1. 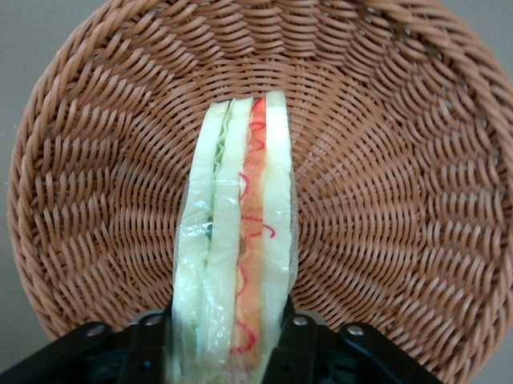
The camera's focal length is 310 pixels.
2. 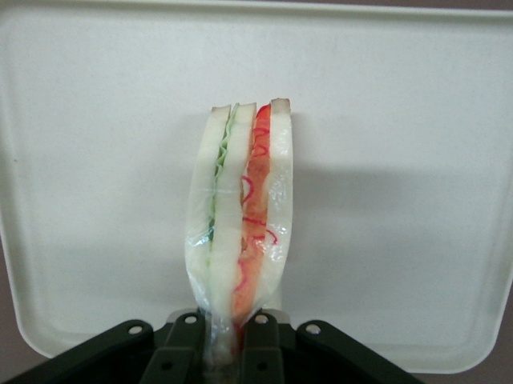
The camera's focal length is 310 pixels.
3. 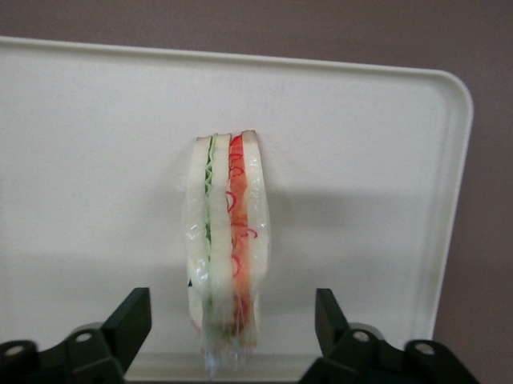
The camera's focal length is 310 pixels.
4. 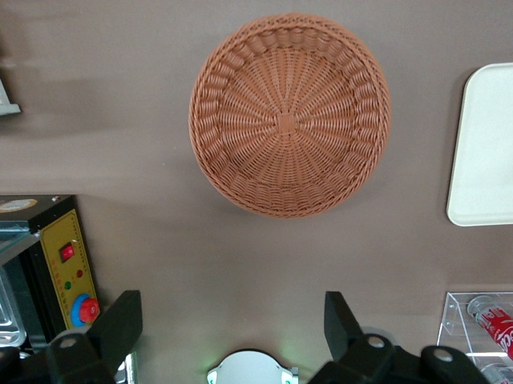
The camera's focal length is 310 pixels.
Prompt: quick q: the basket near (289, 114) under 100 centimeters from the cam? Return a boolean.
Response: True

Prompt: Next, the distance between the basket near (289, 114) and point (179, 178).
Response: 21.8 centimeters.

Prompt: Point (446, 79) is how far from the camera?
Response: 47.6 centimeters.

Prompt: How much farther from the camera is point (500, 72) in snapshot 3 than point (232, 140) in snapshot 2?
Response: 8.6 centimeters.

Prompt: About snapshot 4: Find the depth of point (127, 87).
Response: 49.4 centimeters.

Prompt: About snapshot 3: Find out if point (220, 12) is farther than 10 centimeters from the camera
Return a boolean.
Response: True

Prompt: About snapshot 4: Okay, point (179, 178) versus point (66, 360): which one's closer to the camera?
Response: Point (66, 360).

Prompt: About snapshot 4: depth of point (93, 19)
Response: 46.3 centimeters.

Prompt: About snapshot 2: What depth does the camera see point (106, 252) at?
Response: 24.0 centimeters.

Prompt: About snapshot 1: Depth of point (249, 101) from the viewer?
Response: 16.7 centimeters.

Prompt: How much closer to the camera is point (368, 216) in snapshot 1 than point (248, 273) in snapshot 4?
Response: 39.7 centimeters.

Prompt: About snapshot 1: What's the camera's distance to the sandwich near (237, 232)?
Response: 12.6 centimeters.

